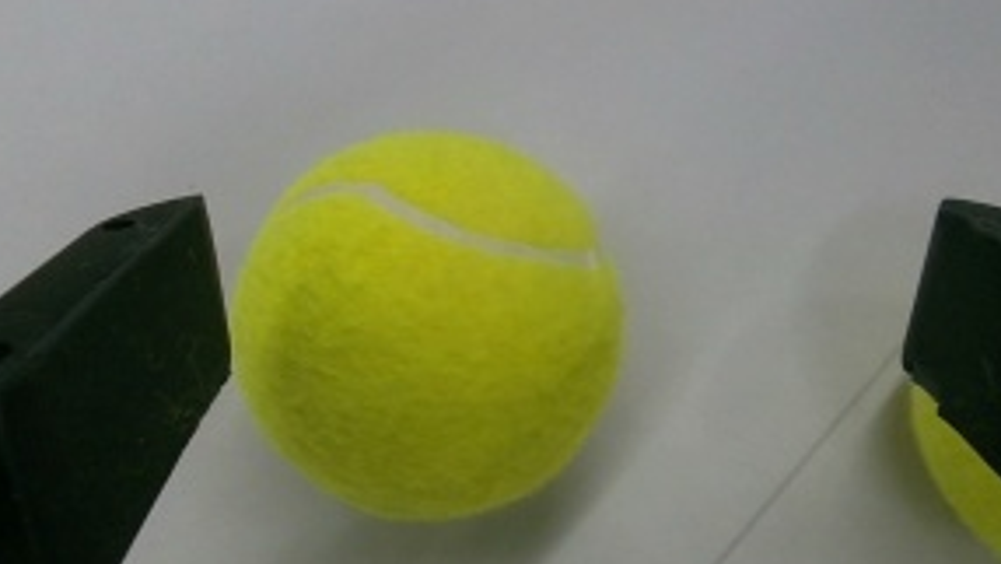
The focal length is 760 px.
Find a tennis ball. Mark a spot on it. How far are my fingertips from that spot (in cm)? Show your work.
Where the fingertips would meet: at (551, 265), depth ≈ 10.8 cm
Tennis ball: at (428, 306), depth ≈ 10.5 cm
Forward = object depth − fingertip depth = 10.5 − 10.8 = -0.3 cm
Right of the fingertips ≈ -1.7 cm
Down from the fingertips ≈ 0.6 cm
Straight-line distance = √(forward² + right² + down²) = √((-0.3)² + (-1.7)² + 0.6²) = 1.8 cm
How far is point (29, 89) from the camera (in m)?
0.190
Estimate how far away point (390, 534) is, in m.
0.150
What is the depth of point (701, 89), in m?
0.204
